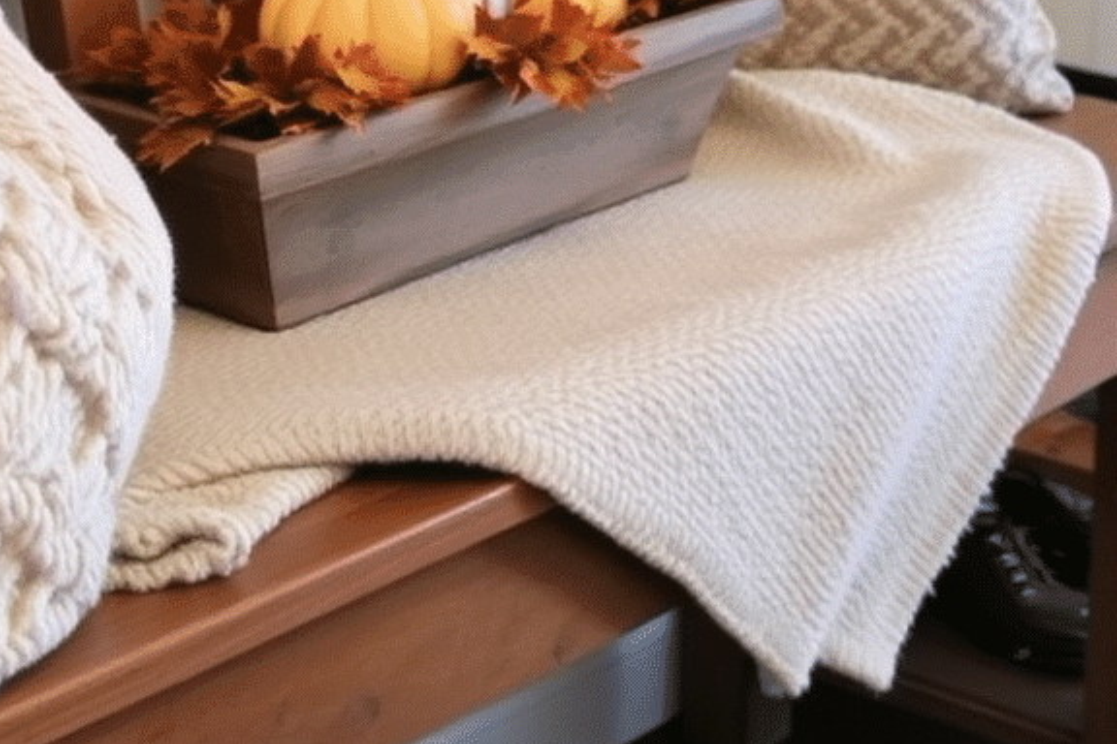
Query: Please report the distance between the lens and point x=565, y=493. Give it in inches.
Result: 99.5 inches.
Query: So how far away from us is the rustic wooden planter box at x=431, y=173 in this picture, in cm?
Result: 271.8 centimetres.
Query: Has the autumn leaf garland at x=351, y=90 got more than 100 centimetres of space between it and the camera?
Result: Yes.
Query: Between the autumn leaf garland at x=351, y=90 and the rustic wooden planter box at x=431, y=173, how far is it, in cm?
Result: 10.8 centimetres.
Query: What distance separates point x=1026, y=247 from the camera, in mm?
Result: 2868 millimetres.
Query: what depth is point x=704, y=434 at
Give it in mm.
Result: 2602 millimetres.
